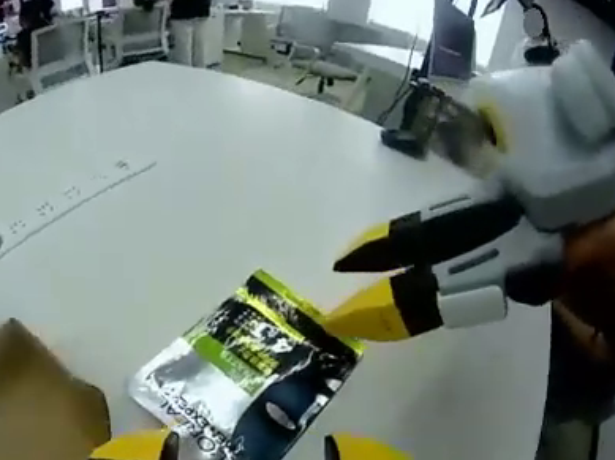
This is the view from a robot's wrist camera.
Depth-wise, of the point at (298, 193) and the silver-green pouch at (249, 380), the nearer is the silver-green pouch at (249, 380).
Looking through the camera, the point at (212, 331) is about 24.7 cm away.
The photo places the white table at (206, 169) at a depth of 42.6 cm.
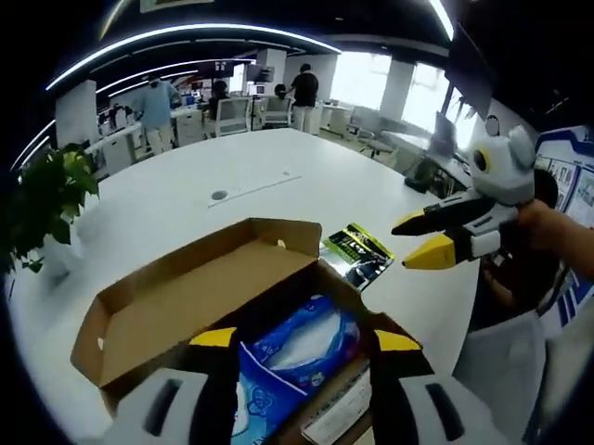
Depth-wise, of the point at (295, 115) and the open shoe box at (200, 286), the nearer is the open shoe box at (200, 286).
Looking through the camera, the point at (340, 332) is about 18.5 cm away.
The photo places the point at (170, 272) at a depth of 23.4 cm.
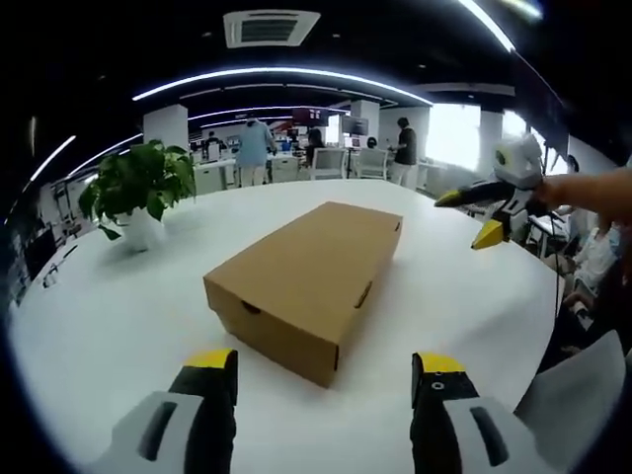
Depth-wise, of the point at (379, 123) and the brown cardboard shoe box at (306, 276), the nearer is the brown cardboard shoe box at (306, 276).
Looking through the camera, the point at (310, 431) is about 14.4 cm away.
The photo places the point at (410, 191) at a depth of 101.9 cm.
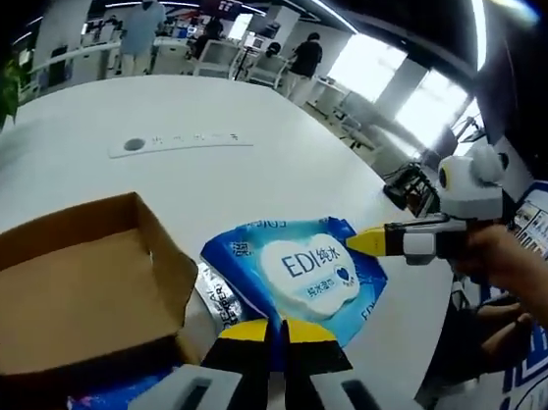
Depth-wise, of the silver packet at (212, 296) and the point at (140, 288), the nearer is the point at (140, 288).
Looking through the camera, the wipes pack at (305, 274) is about 14.6 cm away.
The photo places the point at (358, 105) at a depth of 363.7 cm.
